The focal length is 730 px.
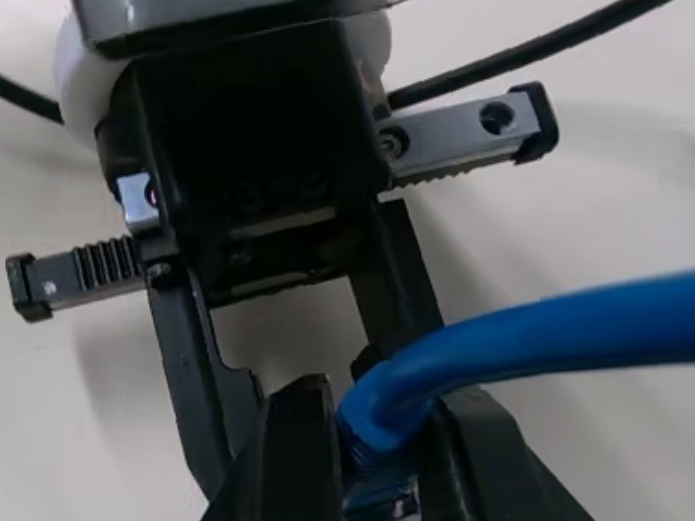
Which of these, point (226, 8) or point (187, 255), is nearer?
point (226, 8)

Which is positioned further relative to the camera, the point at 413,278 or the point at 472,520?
the point at 413,278

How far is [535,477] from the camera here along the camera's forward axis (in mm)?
69

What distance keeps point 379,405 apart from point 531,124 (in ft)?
0.249

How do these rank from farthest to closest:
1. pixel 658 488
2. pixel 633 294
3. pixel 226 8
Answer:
pixel 658 488 > pixel 226 8 > pixel 633 294

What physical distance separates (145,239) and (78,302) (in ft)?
0.089

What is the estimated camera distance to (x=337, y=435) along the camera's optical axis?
0.267ft

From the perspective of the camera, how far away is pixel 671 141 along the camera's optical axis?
0.224 m

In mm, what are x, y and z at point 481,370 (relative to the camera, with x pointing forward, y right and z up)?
(64, 12, -10)

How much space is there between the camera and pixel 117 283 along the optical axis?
0.133 metres

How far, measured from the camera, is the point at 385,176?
0.117 m

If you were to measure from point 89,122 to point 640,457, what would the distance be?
5.27 inches

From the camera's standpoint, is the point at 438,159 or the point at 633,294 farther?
the point at 438,159

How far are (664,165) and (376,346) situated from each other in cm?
13.2

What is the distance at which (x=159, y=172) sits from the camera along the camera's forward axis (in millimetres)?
111

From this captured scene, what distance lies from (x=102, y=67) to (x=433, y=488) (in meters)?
0.078

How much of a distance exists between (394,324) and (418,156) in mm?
30

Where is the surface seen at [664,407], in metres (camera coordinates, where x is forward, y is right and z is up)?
(0.170, 0.073, -0.034)

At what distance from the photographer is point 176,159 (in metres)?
0.112

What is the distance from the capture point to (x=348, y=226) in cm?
12.6

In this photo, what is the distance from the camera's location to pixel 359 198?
11.9cm

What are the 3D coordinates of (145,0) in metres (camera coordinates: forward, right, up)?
(0.074, -0.020, 0.026)

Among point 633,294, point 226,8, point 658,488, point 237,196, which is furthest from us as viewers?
point 658,488
